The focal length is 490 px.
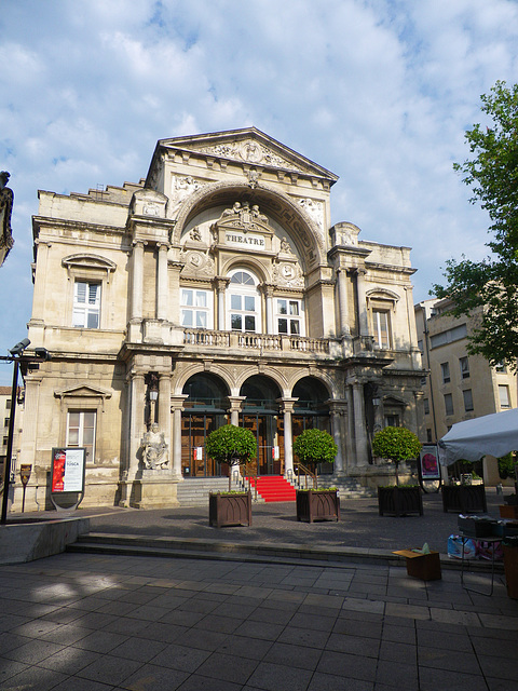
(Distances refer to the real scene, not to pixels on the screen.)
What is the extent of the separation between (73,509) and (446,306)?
33.8 m

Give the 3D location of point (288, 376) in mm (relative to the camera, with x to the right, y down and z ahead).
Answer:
(1487, 1541, 24484)

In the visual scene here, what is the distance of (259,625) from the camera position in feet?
20.3

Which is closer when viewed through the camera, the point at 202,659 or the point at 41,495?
the point at 202,659

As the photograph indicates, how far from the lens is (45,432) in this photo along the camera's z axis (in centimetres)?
2086

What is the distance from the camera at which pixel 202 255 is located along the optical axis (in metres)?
26.4

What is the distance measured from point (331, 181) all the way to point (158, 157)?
10019 millimetres

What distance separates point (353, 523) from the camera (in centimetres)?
1434

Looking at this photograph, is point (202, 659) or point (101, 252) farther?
point (101, 252)

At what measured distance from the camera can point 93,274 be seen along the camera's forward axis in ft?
75.9

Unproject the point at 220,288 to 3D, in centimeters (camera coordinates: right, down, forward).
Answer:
(-204, -301, 2598)

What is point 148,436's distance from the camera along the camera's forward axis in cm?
2006

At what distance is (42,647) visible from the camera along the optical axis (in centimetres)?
554

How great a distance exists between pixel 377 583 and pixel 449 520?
7786 millimetres

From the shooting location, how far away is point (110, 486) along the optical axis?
21.3 meters

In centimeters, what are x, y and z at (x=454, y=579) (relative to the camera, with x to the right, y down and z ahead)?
(331, 395, 826)

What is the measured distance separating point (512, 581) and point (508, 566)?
0.20 m

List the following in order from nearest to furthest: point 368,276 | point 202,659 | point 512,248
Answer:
point 202,659, point 512,248, point 368,276

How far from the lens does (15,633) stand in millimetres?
6020

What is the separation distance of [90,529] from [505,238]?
18553 mm

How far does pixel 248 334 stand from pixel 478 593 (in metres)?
17.8

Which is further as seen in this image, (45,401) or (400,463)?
(400,463)

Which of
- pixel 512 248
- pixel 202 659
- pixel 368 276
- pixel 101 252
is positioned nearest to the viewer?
pixel 202 659
